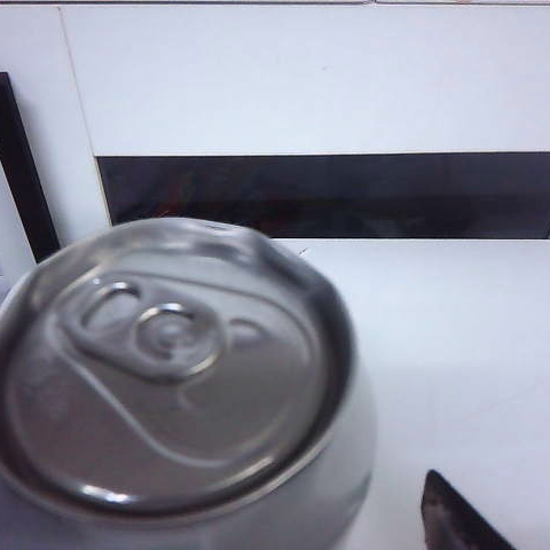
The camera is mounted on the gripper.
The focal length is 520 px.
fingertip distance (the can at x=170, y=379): 11.7 cm
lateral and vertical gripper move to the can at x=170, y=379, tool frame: left 3.2 cm; down 6.4 cm
